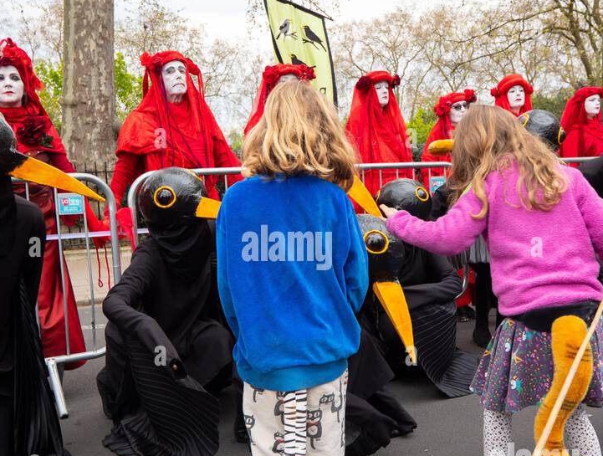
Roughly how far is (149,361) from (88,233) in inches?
58.7

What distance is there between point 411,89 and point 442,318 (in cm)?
3557

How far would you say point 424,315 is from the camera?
4.44 m

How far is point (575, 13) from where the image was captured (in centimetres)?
2034

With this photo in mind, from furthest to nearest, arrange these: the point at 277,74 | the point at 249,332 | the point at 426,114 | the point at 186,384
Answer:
the point at 426,114 → the point at 277,74 → the point at 186,384 → the point at 249,332

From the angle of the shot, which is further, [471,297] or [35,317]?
[471,297]

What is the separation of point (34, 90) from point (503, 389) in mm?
3858

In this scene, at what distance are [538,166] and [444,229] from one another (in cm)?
38

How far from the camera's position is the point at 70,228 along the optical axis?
5.26m

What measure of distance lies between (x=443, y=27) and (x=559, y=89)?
19.7 feet

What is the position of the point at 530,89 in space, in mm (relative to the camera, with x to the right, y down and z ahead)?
(2372, -1428, 7912)

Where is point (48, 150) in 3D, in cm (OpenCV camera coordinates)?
(-169, -52, 501)

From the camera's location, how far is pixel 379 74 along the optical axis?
23.6ft

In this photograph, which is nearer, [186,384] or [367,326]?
[186,384]

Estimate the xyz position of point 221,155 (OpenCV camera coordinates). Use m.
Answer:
(-0.62, -0.55, 5.77)

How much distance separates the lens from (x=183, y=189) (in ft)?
11.9

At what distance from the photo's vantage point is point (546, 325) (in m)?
2.63

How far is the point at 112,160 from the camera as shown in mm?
11916

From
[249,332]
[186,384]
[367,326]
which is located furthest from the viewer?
[367,326]

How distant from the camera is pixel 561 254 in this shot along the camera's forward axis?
8.62 feet

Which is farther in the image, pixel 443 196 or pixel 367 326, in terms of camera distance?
pixel 443 196

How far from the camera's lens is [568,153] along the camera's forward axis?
7911mm

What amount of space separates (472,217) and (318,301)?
70 cm
